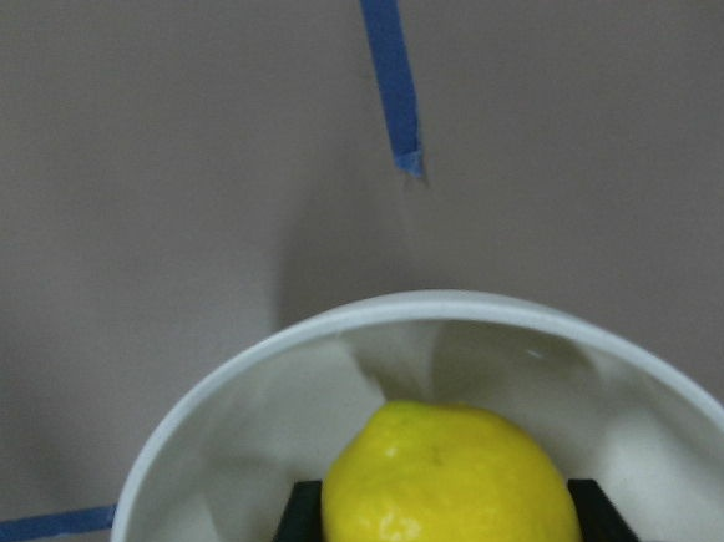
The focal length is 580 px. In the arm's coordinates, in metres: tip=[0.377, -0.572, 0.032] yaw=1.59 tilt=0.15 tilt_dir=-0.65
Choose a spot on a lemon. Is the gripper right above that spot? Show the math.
Lemon: pixel (449, 499)
Going straight down, the gripper lands at: (443, 507)
Offset right in the picture: about 0.001 m
Offset up in the picture: about 0.018 m
Picture right, in the arm's axes = (cos(yaw), sin(yaw)) = (cos(1.59), sin(1.59)) = (-0.019, 1.000)
Picture up, in the arm's axes = (-sin(yaw), cos(yaw)) = (-1.000, -0.019)
Move = offset right * picture right + offset up * picture up = 0.001 * (-0.019, 1.000) + 0.018 * (-1.000, -0.019) = (-0.018, 0.001) m
Goal = tip + move = (0.377, -0.572) + (-0.018, 0.001) = (0.359, -0.571) m
Length of the move = sqrt((-0.018)^2 + 0.001^2) = 0.018 m
Lined up (within 0.02 m)? 0.018 < 0.02, so yes
